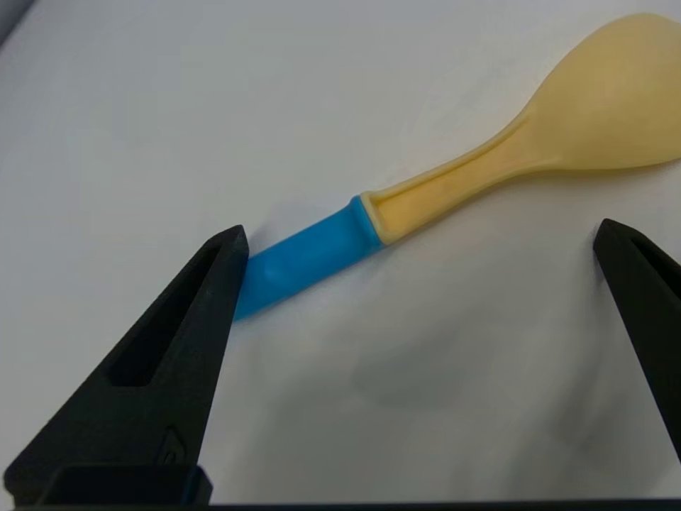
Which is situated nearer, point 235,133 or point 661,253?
point 661,253

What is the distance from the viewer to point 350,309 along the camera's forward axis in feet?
0.431

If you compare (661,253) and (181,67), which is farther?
(181,67)

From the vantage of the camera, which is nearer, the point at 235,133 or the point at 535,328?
the point at 535,328

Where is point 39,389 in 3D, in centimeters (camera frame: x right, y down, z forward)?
(-9.2, 4.2, 15.1)

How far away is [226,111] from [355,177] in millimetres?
44

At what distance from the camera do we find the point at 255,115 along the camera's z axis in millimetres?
139

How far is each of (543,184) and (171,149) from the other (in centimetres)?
11.0

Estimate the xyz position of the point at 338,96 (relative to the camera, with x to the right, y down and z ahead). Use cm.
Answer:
(0.0, -4.6, 13.4)

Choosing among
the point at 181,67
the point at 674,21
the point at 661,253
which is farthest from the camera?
the point at 181,67

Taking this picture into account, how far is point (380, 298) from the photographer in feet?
0.426

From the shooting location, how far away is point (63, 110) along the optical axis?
153mm

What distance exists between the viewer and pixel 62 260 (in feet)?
0.495

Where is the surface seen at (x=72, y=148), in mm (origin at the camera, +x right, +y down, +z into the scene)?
(-82, -33, 151)

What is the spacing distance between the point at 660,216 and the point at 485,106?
56mm

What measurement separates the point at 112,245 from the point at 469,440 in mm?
121

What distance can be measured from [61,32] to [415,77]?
112 millimetres

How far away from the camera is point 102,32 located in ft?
0.494

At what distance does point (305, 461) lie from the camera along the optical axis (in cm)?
13.3

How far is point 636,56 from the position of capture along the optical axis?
0.361ft

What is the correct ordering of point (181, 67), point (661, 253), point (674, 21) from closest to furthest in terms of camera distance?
point (661, 253) → point (674, 21) → point (181, 67)

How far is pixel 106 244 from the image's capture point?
5.83 inches
